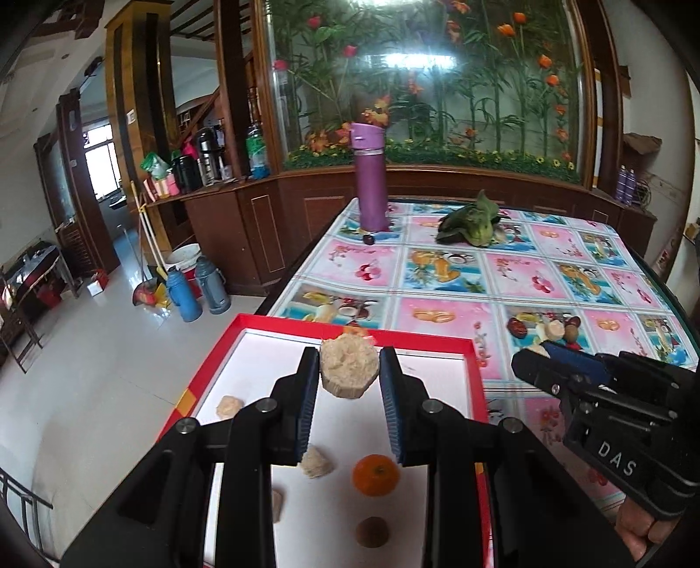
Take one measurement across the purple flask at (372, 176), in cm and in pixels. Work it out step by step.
Actual span ≈ 5.8 cm
Endpoints: (355, 178), (385, 176)
Span in the image = √((385 - 355)² + (178 - 176)²) = 30 px
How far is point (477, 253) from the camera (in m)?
0.44
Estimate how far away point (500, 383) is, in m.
0.23
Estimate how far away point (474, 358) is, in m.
0.23
